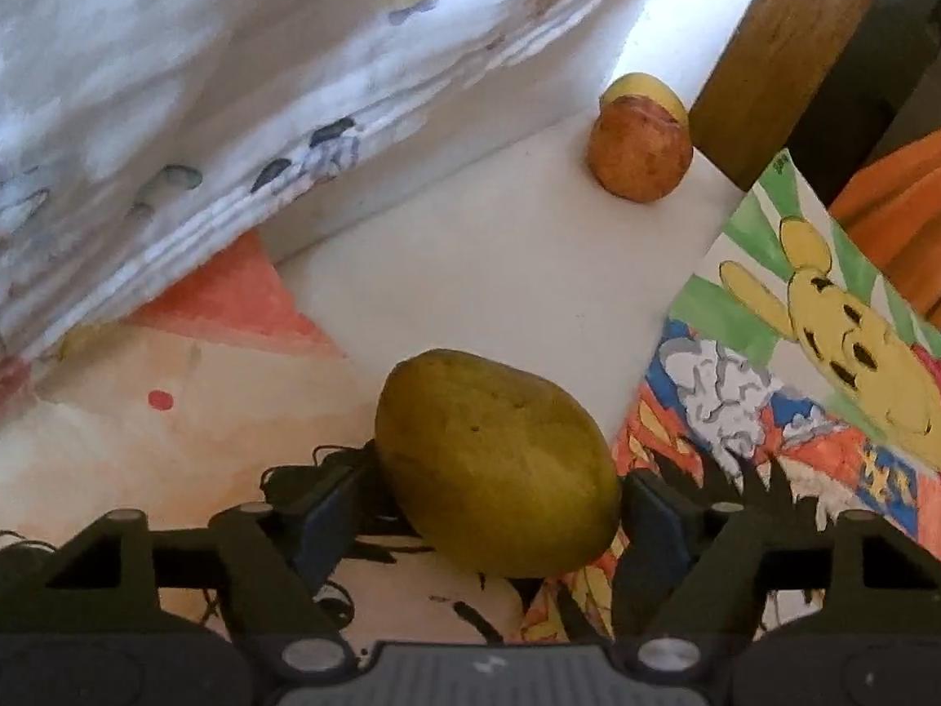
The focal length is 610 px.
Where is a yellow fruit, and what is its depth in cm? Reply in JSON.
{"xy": [493, 459], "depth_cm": 12.3}
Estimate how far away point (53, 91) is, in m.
0.066
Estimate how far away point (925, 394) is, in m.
0.351
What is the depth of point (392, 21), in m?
0.146
